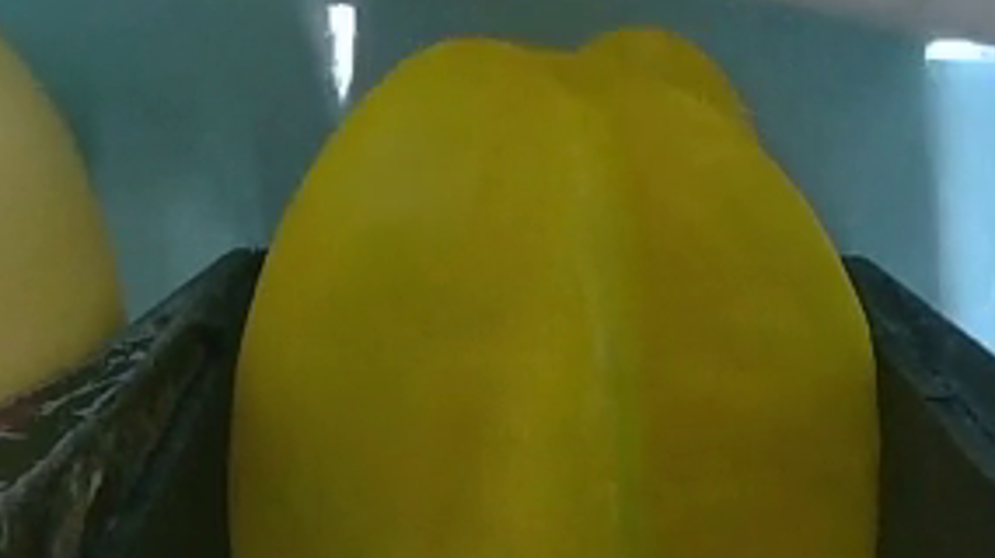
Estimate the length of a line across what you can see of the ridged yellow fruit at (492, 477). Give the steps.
Real size ~ 5.3 cm
Opposite edges: (232, 477), (878, 477)
Size in the image = 878 - 232 = 646 px
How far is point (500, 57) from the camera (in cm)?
11.9
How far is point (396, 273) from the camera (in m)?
0.11
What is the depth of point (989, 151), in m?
0.15
